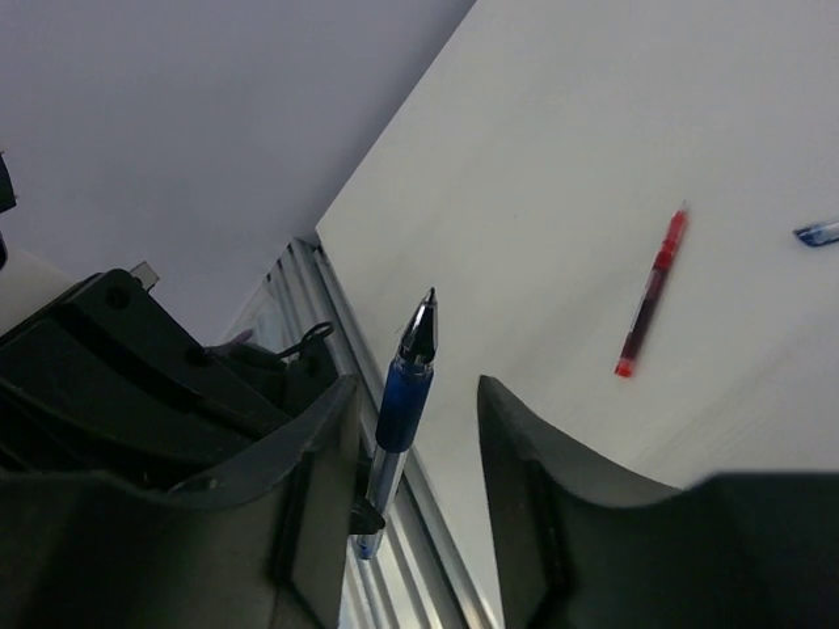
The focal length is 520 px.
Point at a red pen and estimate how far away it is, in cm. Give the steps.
Location: (671, 243)
Edge pixels: (622, 375), (685, 204)
Size in the image = sqrt((685 - 622)^2 + (375 - 204)^2) = 182 px
Real size: about 12.2 cm
Distance = focal length * real size / size in the image = 520 * 12.2 / 182 = 34.9 cm
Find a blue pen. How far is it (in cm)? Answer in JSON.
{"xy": [412, 367], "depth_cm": 11.3}
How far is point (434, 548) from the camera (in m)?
0.398
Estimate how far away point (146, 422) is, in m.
0.159
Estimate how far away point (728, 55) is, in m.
0.350
